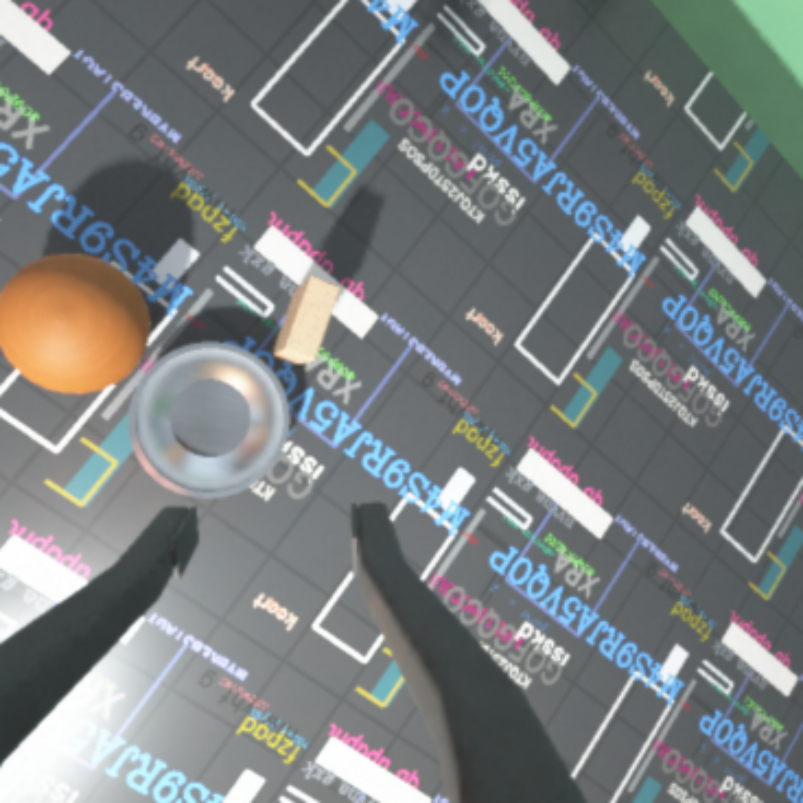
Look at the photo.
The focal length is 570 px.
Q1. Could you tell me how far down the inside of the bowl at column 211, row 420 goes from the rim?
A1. 0.8in

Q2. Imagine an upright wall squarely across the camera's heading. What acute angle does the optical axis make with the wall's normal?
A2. 70 degrees

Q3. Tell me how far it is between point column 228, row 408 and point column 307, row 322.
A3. 3.0in

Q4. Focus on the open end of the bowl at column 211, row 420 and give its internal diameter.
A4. 3.0in

